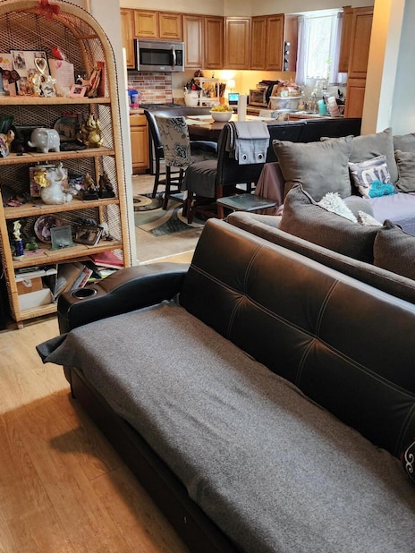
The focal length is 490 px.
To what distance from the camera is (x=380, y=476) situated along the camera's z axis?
125 centimetres

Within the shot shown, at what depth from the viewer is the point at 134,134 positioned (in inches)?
264

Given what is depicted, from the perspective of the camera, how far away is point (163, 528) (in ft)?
5.47

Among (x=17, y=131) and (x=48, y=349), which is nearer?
(x=48, y=349)

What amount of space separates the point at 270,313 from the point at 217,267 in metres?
0.38

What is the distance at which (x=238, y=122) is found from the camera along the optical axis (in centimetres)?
412

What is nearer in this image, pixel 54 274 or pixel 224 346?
pixel 224 346

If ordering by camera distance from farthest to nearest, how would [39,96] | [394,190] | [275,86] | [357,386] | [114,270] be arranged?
[275,86] → [394,190] → [114,270] → [39,96] → [357,386]

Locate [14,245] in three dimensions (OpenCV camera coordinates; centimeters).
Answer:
(-110, -18, 288)

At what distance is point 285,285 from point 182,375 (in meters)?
0.47

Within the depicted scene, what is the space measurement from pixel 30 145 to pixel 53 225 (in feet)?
1.78

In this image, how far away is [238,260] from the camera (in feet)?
6.36

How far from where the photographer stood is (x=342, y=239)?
1824mm

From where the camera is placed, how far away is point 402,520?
113 cm

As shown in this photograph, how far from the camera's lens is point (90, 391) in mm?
1992

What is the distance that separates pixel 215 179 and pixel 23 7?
7.13 feet

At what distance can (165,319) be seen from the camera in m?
2.09

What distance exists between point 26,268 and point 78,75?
121 centimetres

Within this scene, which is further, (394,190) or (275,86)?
(275,86)

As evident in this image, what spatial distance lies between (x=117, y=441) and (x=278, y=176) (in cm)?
258

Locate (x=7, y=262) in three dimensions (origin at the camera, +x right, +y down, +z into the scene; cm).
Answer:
(-109, -8, 274)

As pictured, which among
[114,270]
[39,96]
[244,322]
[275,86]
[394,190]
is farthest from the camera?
[275,86]

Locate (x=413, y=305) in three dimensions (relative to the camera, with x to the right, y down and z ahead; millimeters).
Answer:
(607, 86, 1411)
